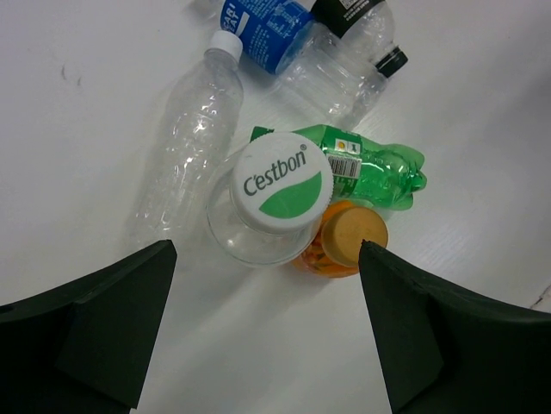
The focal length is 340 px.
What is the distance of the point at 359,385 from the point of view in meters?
0.315

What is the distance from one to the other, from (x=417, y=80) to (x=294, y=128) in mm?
154

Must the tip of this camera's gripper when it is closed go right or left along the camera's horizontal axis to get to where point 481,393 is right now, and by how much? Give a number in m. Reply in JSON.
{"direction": "right", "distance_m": 0.046}

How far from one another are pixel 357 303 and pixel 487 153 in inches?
8.71

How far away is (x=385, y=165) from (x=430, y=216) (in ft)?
0.315

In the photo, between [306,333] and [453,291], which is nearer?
[453,291]

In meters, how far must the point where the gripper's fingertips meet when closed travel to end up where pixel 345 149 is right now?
0.162

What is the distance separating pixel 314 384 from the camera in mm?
310

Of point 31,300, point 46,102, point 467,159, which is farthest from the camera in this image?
point 467,159

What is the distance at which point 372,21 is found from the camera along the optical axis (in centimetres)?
31.9

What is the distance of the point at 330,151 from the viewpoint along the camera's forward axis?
0.281m

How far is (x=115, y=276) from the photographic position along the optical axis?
10.1cm

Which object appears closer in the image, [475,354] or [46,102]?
[475,354]

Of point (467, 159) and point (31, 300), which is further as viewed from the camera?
point (467, 159)

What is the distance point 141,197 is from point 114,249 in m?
0.053

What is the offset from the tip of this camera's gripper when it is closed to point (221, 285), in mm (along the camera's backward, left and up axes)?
(-163, 46, -53)

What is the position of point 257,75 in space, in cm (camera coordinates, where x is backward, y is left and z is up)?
(-34.6, 2.2, 13.5)

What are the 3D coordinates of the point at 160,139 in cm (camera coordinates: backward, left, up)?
(-32.4, 11.4, 6.5)

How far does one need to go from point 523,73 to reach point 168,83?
15.84 inches

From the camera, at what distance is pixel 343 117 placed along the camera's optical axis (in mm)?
352

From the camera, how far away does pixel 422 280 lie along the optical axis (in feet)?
0.314

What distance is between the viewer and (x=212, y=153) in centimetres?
32.8

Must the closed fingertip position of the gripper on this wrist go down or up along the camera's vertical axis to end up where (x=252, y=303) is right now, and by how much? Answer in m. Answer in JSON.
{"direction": "down", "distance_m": 0.070}

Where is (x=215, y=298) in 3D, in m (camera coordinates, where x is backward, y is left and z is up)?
(-0.310, 0.058, -0.084)

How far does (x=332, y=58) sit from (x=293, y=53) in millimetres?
55

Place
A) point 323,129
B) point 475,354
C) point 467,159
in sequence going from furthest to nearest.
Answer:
point 467,159, point 323,129, point 475,354

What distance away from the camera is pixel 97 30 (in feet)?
1.084
